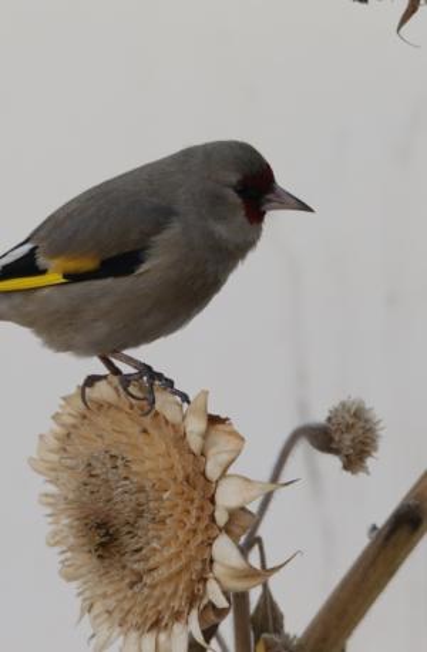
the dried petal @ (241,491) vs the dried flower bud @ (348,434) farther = The dried flower bud
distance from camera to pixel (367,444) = 54.3 cm
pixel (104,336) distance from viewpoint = 58.9 cm
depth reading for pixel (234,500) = 46.9 cm
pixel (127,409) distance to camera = 51.5 cm
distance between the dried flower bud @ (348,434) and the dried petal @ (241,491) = 8.0 cm
